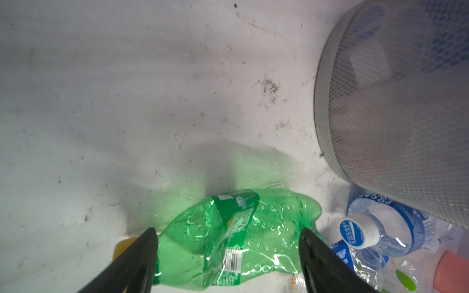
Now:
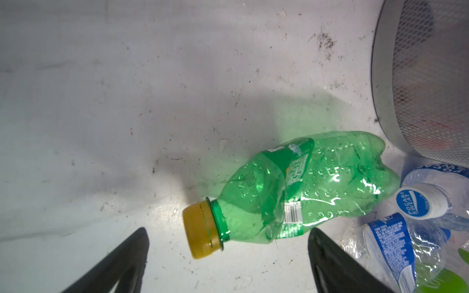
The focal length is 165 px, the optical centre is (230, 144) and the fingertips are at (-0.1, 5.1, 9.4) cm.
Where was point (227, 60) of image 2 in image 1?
[170, 105]
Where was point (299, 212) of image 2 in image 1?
[239, 261]
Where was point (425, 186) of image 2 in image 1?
[362, 217]
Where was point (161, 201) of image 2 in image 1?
[95, 249]
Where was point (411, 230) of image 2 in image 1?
[354, 256]
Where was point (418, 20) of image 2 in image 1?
[344, 76]
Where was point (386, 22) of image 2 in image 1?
[323, 71]
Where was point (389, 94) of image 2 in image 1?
[328, 135]
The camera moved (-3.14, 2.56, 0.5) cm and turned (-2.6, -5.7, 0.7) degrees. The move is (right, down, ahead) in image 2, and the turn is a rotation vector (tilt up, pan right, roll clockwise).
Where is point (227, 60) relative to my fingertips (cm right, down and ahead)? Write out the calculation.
Match in image 1: (170, 105)
Lens distortion: small
With the camera's turn undone = (170, 105) rotated by (2.6, 5.7, -0.7) degrees = (187, 99)
Shift in x = 187 - 227 = -40 px
Pixels from centre = 187 - 230 = -43 px
Depth = (focal length * move right - pixels from centre * move ahead) / shift = (165 * (-3.14) - (-43) * 0.5) / (-40) = (-518.1 - (-21.5)) / (-40) = -496.6 / (-40) = 12.4 cm
Right of the camera ≈ -0.2 cm
Down from the camera ≈ -5.8 cm
Offset = (right, down, depth) - fingertips = (-0.2, -5.8, 12.4) - (-0.1, 5.1, 9.4) = (-0.1, -10.9, 3.0) cm
Is that point where the fingertips would close? no
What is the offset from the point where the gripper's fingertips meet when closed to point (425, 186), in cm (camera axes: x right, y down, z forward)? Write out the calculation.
Match in image 1: (362, 217)
Lens distortion: small
With the camera's turn undone = (362, 217) rotated by (2.6, 5.7, -0.7) degrees = (389, 213)
Shift in x = 389 - 425 = -36 px
Pixels from centre = 389 - 230 = 159 px
Depth = (focal length * move right - pixels from centre * move ahead) / shift = (165 * (-3.14) - 159 * 0.5) / (-36) = (-518.1 - 79.5) / (-36) = -597.6 / (-36) = 16.6 cm
Right of the camera ≈ 19.7 cm
Down from the camera ≈ 4.0 cm
Offset = (right, down, depth) - fingertips = (19.7, 4.0, 16.6) - (-0.1, 5.1, 9.4) = (19.8, -1.1, 7.2) cm
Is that point where the fingertips would close? no
